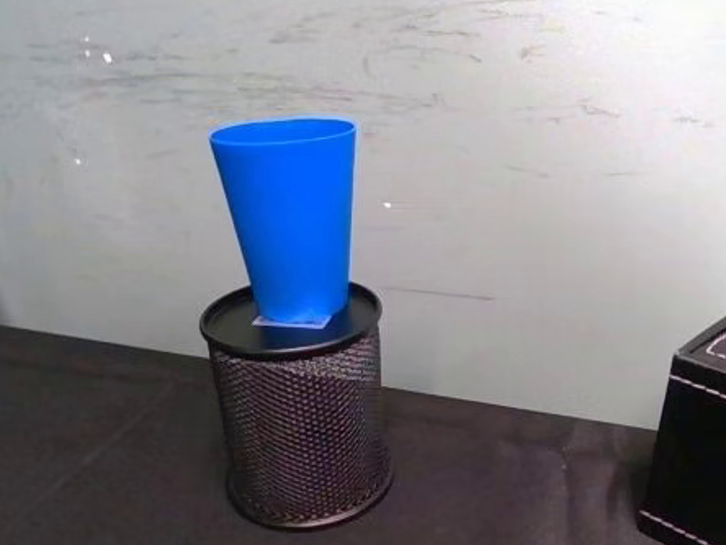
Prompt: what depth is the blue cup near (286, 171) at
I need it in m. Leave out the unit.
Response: 0.256

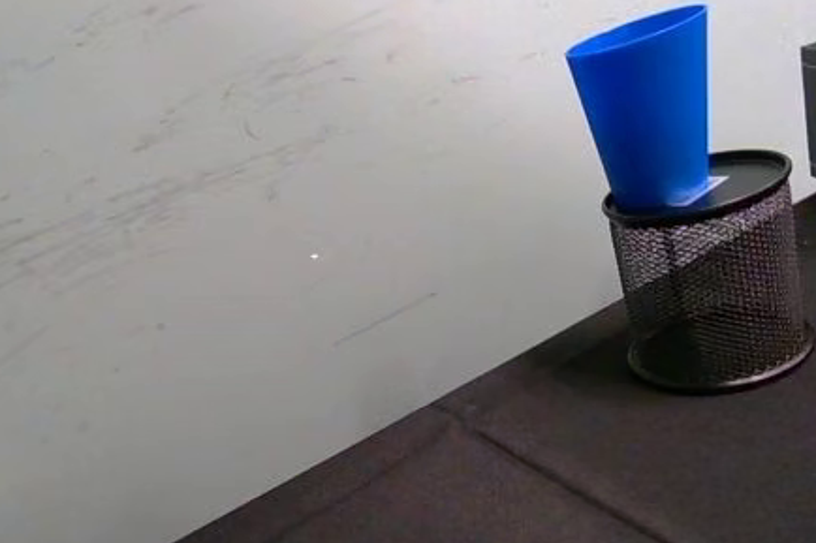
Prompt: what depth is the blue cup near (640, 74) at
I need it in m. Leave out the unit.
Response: 0.334

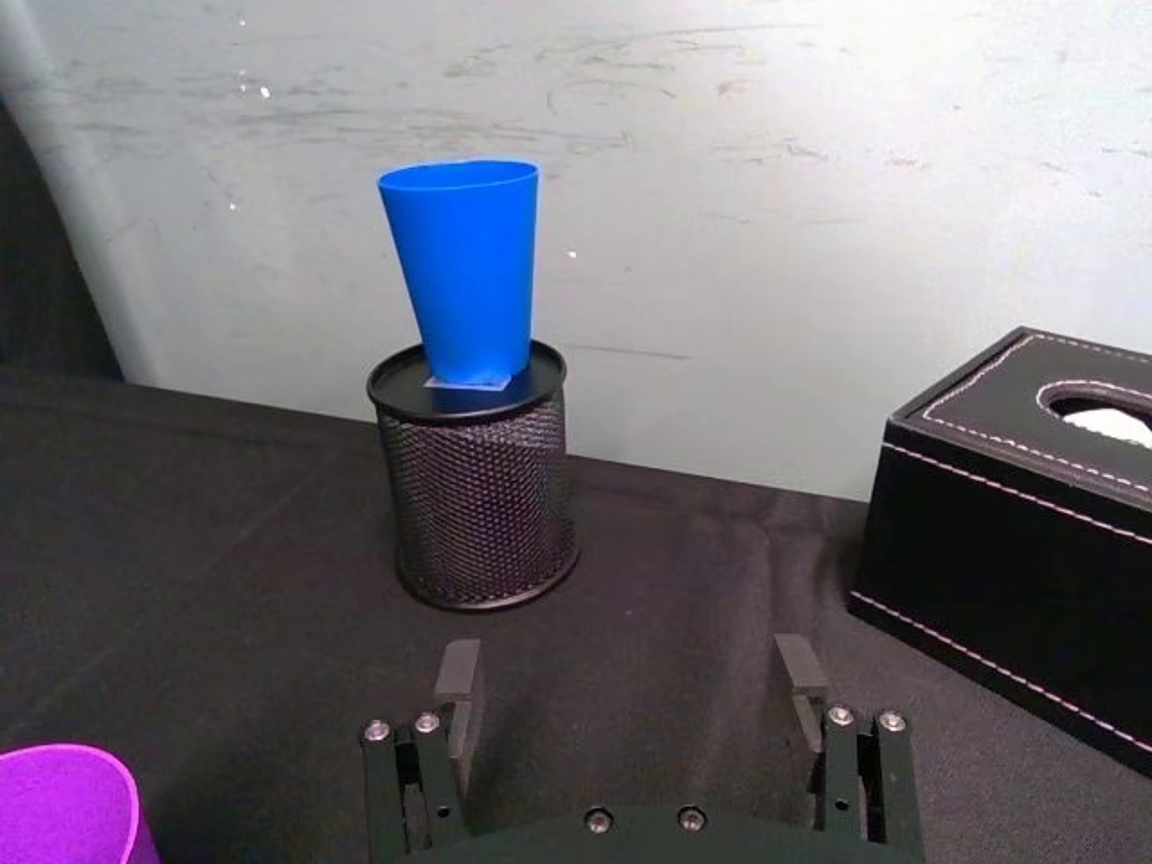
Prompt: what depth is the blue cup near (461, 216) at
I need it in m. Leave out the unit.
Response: 0.256

